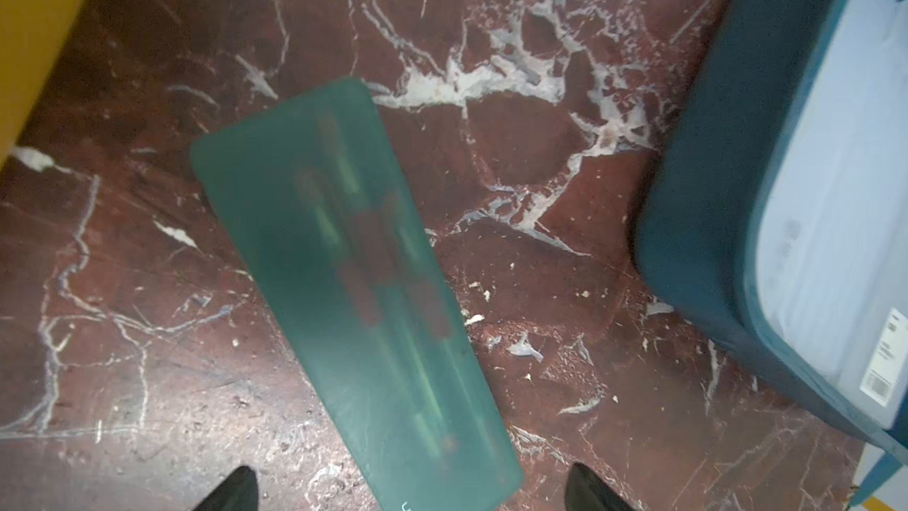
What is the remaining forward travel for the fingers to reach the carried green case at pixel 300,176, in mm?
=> 73 millimeters ahead.
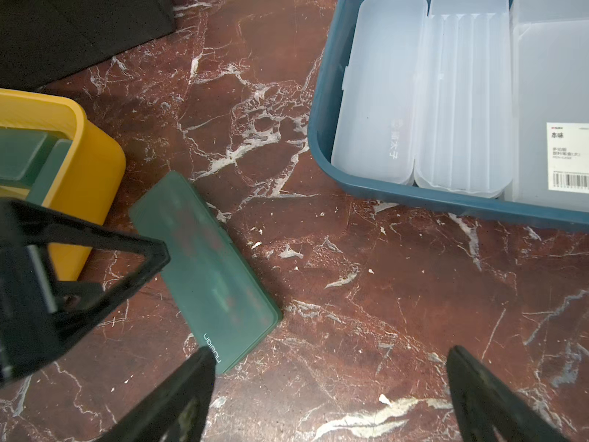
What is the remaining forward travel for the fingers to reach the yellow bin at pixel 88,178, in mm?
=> 192 millimeters ahead.
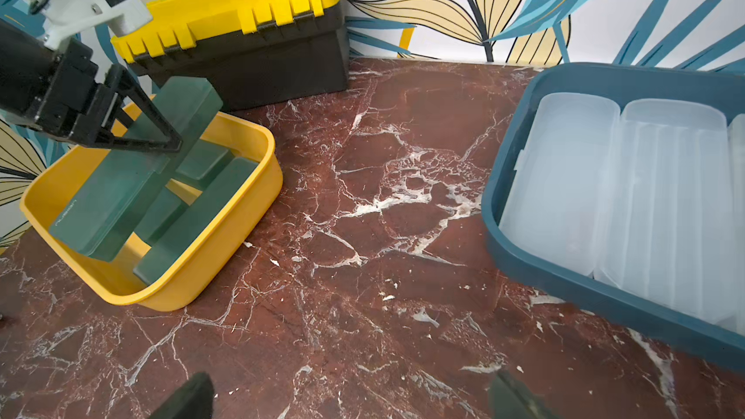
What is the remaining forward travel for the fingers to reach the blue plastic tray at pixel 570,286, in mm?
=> 111 millimeters ahead.
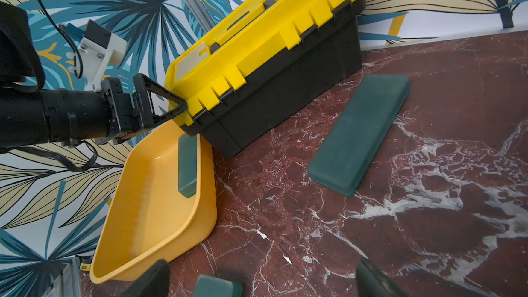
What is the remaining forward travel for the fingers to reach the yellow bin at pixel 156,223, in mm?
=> 269 millimeters ahead.
